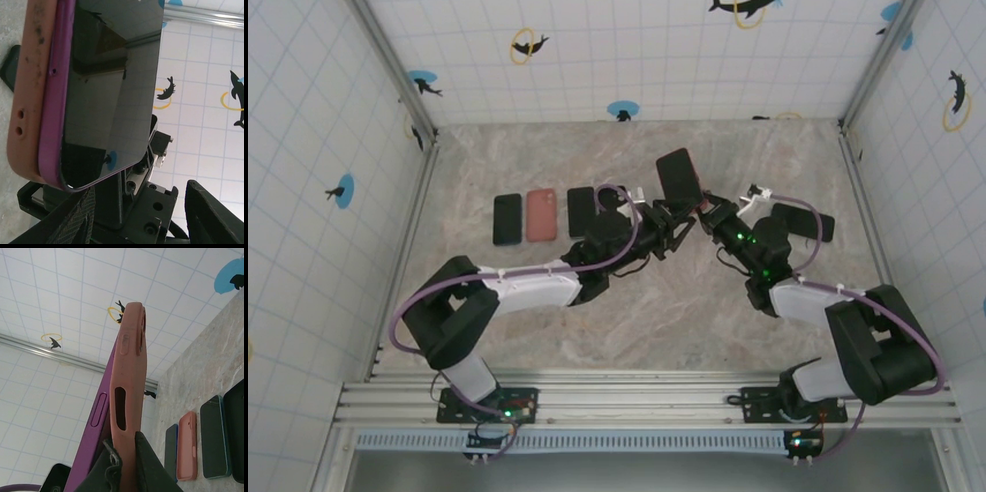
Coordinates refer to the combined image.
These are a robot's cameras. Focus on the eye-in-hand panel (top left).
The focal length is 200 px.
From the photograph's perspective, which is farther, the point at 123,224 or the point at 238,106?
the point at 238,106

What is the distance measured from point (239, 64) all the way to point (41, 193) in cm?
69.4

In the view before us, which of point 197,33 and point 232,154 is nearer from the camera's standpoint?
point 232,154

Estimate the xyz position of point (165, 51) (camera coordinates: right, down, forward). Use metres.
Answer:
(0.143, -0.228, 0.636)

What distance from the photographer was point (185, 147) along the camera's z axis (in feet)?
1.966

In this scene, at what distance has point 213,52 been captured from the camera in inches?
24.75

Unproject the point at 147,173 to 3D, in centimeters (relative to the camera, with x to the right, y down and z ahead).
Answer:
(1.8, 3.7, 14.4)

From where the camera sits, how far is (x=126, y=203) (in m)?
0.115

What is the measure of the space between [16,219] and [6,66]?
325 millimetres

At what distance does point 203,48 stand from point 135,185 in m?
0.633

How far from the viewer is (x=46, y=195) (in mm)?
117

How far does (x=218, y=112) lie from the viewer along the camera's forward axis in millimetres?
607

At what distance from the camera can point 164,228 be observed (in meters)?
0.119

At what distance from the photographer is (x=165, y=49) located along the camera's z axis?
0.637 metres

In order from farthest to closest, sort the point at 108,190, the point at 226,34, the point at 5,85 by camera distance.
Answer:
1. the point at 226,34
2. the point at 5,85
3. the point at 108,190

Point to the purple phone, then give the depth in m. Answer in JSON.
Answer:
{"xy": [108, 91], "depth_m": 0.071}

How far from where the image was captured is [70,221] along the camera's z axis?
65 mm
